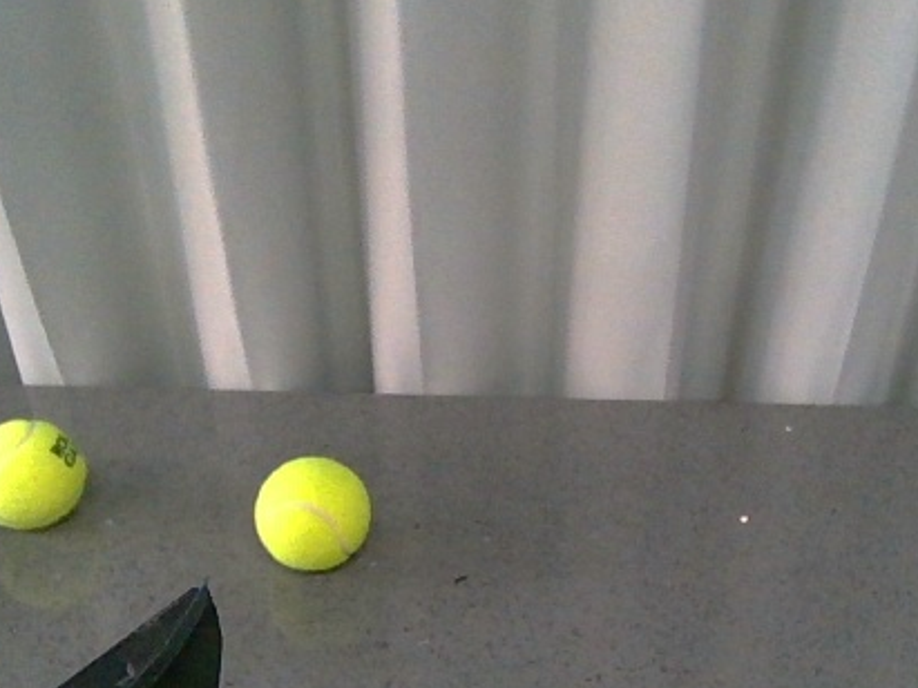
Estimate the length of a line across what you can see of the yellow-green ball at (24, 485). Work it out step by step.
Physical span ≈ 6.6 cm
Edges: (24, 421), (24, 528)
Span in the image = 528 − 421 = 107 px
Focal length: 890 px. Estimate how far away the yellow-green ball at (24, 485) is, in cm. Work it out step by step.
Distance = focal length × physical span ÷ span in the image = 890 × 6.6 ÷ 107 = 54.9 cm
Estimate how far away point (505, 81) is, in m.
0.62
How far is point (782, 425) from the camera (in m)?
0.69
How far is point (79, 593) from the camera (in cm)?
51.2
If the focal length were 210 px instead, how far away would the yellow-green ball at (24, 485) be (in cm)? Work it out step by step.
Distance = focal length × physical span ÷ span in the image = 210 × 6.6 ÷ 107 = 13.0 cm
